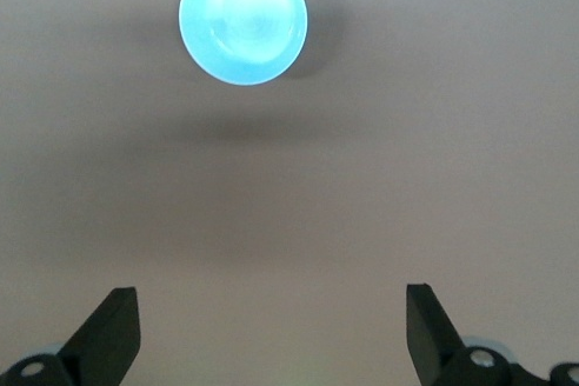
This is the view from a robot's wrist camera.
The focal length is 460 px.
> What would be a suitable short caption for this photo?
Robot gripper facing a bowl
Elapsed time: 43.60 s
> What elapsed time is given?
43.60 s
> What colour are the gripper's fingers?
Black
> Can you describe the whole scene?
A round, light blue bowl sits at the top edge of the view on a plain greyish-beige surface. Two dark gripper fingers reach in from the bottom left and bottom right, with nothing held between them. Soft shadows fall across the otherwise empty surface.
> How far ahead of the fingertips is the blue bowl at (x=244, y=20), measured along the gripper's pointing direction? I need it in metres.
Around 0.319 meters
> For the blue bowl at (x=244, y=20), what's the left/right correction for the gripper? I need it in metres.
Left: 0.046 meters
